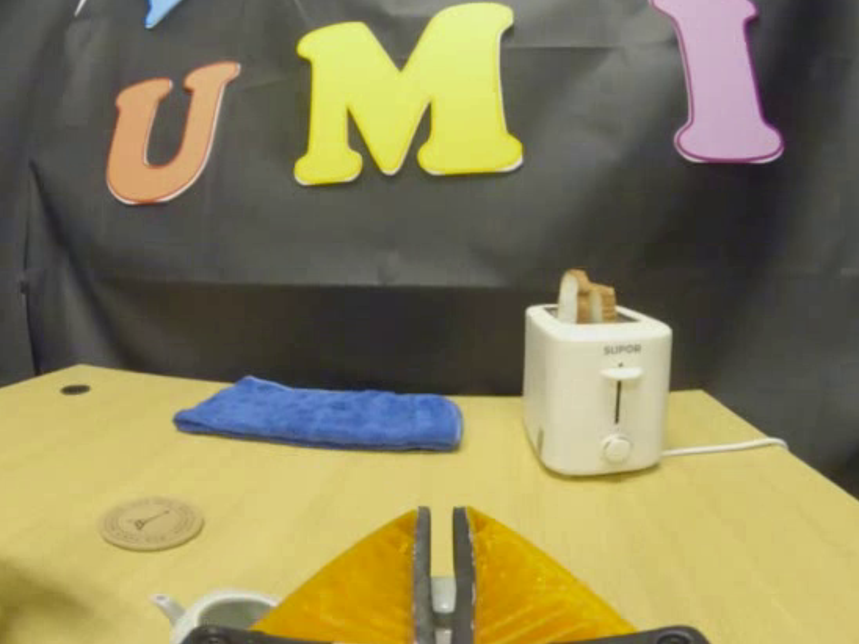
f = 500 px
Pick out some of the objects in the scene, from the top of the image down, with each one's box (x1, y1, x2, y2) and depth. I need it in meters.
1. yellow letter: [295, 3, 524, 185]; 0.677 m
2. orange letter: [105, 61, 240, 205]; 0.810 m
3. white toaster: [524, 304, 672, 476]; 0.429 m
4. blue towel: [174, 378, 462, 451]; 0.590 m
5. round wooden coaster: [100, 497, 204, 552]; 0.312 m

